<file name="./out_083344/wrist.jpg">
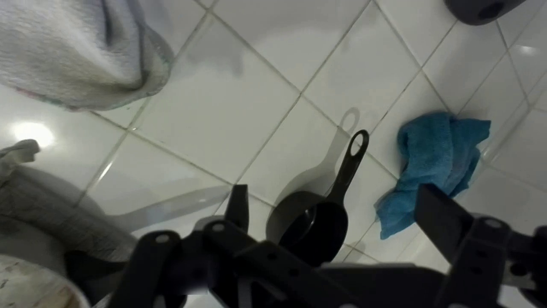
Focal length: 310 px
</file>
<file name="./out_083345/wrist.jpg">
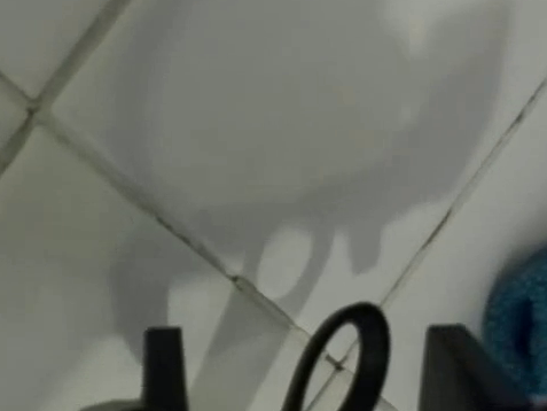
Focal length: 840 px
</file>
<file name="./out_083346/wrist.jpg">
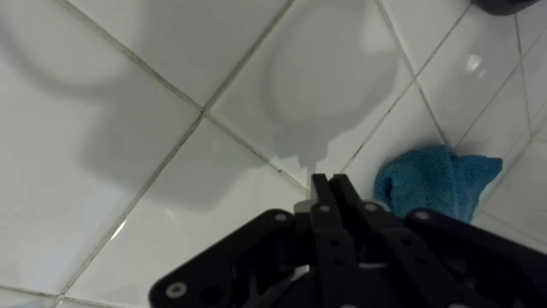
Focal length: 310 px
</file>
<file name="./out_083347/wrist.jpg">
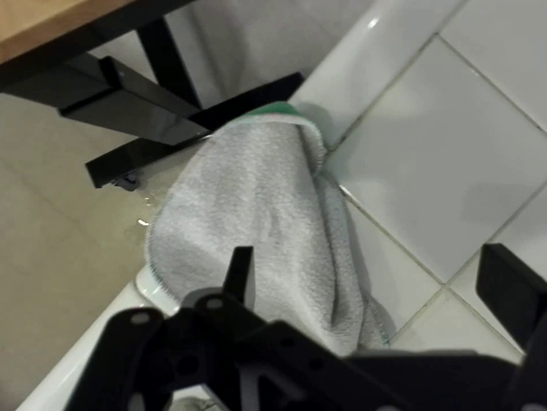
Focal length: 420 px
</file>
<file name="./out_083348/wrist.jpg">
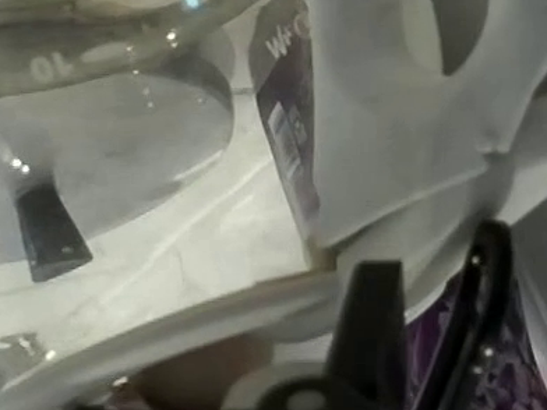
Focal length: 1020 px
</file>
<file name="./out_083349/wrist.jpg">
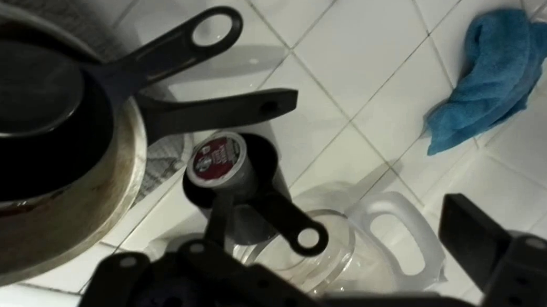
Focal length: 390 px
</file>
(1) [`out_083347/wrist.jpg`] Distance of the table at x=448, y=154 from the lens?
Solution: 26.1cm
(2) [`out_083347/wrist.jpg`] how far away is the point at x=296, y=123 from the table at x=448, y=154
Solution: 9.9cm
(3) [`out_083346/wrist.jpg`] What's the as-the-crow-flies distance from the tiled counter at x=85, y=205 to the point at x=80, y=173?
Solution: 1.7cm
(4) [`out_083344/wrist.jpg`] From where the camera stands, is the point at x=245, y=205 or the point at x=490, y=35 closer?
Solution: The point at x=245, y=205
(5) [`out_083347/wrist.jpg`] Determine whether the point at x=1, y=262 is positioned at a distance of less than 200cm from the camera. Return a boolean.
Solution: True
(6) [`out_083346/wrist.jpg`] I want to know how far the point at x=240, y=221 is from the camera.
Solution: 19.6cm
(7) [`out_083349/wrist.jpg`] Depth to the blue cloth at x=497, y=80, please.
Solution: 40.1cm
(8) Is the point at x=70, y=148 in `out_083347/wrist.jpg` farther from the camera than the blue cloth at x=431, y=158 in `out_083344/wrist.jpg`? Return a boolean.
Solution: True
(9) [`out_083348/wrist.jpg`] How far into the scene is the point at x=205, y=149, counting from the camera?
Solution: 39.9cm
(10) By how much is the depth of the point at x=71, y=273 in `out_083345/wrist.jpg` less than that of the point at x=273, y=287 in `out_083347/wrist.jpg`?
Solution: 10.6cm
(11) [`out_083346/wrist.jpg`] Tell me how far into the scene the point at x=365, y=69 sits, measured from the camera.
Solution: 19.9cm
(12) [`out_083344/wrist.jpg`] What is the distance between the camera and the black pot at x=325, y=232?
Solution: 39.0cm
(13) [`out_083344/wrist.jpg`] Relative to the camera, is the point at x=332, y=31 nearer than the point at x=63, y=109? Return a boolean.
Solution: False
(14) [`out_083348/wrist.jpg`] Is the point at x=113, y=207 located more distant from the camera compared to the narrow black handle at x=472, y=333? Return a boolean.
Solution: True
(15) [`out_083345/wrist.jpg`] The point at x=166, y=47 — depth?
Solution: 16.6cm
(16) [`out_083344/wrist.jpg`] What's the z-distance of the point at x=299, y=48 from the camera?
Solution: 28.9cm
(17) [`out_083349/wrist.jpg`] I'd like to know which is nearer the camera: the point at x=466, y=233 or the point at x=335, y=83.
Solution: The point at x=466, y=233
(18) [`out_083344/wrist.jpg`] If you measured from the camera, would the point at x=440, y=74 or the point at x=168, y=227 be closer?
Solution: The point at x=168, y=227
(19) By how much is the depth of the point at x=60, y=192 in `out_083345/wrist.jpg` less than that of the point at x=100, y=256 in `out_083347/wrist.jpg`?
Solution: 115.7cm
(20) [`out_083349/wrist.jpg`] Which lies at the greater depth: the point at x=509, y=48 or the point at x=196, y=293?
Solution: The point at x=509, y=48
